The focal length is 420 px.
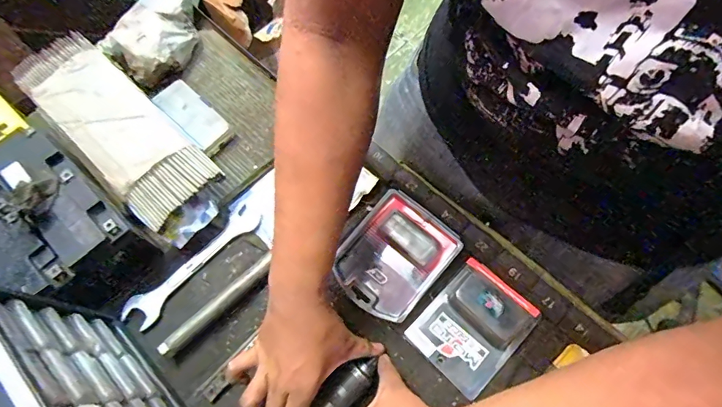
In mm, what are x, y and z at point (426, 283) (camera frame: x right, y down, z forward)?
(77, 94, 498)

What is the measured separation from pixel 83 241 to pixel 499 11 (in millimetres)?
455

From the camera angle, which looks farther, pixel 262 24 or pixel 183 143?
pixel 262 24

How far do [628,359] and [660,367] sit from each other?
0.068 ft

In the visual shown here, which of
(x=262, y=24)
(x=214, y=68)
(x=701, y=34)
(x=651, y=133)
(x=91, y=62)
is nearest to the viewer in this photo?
(x=701, y=34)

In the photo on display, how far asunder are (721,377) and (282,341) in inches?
12.88

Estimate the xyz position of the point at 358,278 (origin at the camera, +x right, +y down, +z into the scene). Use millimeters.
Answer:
(-3, 92, 517)

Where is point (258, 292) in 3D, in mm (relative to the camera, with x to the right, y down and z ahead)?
(-126, 109, 518)

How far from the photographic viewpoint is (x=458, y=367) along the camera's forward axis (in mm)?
474

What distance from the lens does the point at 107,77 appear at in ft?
1.869

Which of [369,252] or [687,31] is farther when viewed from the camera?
[369,252]

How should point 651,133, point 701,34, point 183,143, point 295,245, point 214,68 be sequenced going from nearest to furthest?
point 701,34, point 651,133, point 295,245, point 183,143, point 214,68

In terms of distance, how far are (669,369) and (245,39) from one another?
116.2 centimetres

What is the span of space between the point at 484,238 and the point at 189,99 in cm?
45.7

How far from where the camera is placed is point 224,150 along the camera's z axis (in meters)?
0.604

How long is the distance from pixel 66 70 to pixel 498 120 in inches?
22.44

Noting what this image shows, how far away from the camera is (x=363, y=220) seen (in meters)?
0.527

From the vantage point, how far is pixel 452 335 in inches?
19.30

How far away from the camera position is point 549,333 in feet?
1.579

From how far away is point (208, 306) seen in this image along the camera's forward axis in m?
0.497

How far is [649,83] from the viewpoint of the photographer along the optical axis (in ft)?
0.730

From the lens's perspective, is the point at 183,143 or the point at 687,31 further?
the point at 183,143

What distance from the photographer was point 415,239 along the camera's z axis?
0.514 meters
